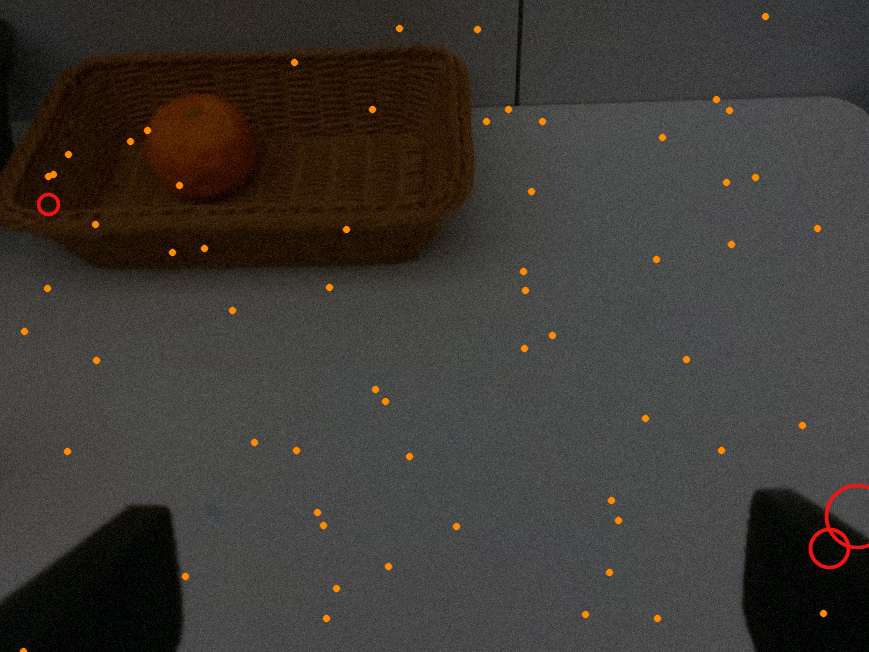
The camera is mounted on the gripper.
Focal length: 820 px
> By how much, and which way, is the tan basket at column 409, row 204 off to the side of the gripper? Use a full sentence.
Measured sideways from the fingers, the position of the tan basket at column 409, row 204 is 1.7 cm to the left.
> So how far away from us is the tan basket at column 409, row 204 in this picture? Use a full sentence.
The tan basket at column 409, row 204 has a depth from the camera of 48.8 cm.
